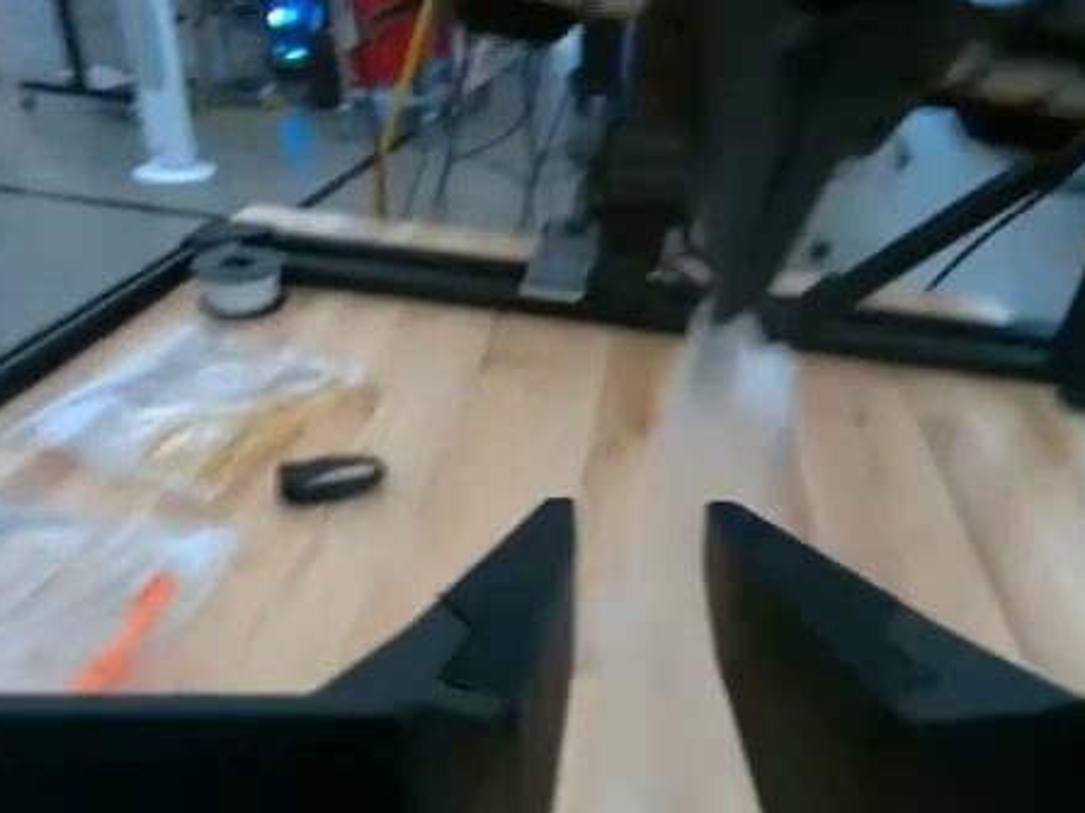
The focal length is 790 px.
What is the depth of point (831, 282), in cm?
61.6
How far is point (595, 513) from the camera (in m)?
0.44
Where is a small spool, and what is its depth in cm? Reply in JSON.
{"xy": [236, 273], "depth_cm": 61.2}
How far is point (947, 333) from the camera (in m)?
0.65
